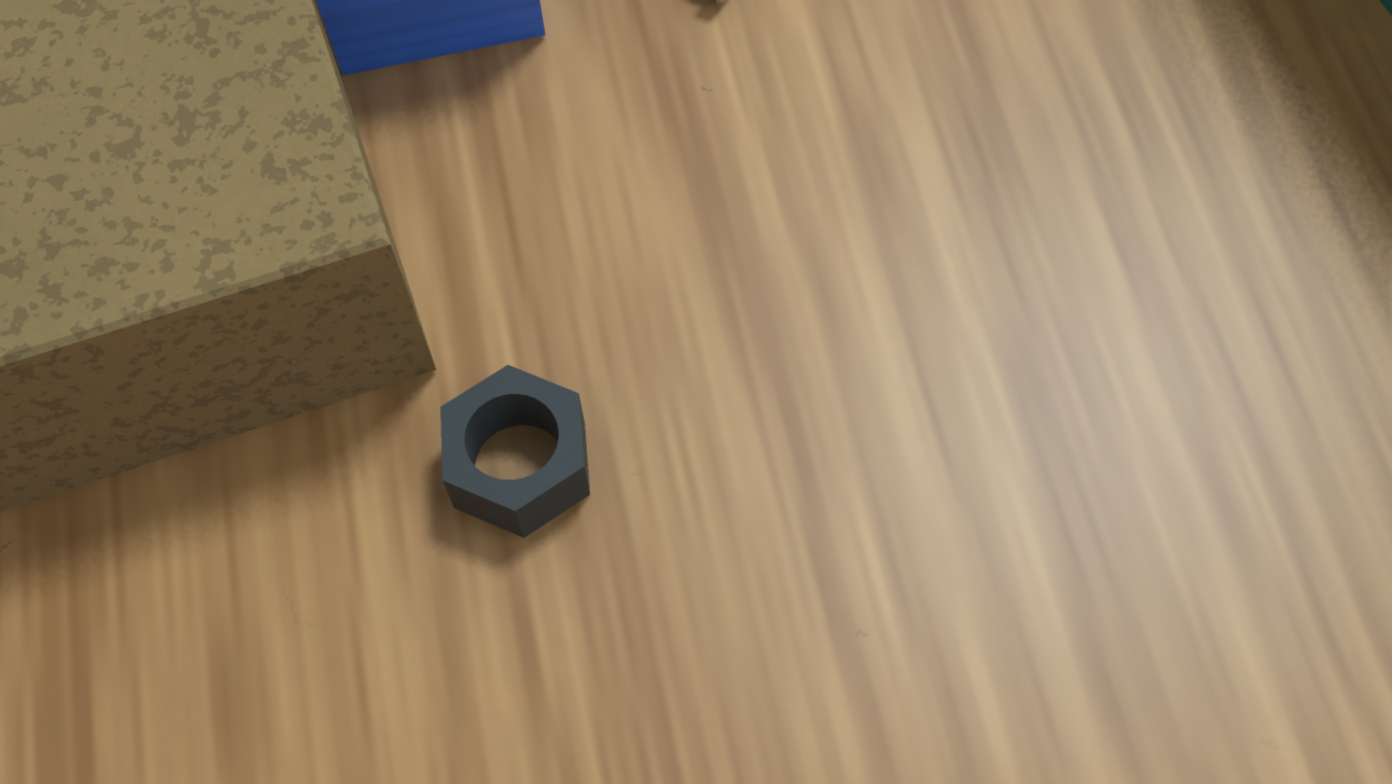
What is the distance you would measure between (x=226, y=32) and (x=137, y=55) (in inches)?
0.48

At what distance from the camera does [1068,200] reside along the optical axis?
0.804 ft

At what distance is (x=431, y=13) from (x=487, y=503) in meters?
0.08

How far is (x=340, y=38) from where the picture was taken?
0.25m

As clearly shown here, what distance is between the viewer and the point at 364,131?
25.4 cm

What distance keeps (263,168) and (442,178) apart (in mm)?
46

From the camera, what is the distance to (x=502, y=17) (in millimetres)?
254

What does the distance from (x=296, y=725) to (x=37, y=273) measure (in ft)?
0.22

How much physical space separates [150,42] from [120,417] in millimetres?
51

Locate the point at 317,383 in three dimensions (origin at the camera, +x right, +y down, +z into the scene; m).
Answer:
(-0.053, -0.001, 0.225)

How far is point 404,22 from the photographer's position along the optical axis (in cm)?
25.0

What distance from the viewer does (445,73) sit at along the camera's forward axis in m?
0.26

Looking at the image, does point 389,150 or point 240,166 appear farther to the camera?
point 389,150

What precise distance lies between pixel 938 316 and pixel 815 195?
28 mm

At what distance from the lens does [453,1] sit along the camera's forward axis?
0.25 meters

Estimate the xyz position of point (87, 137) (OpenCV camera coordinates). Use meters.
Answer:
(-0.080, -0.033, 0.210)

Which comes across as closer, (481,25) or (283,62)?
(283,62)

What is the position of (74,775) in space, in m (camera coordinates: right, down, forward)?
(-0.082, 0.050, 0.209)

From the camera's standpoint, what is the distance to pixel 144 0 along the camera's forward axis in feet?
0.72

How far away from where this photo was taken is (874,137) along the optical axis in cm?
25.1
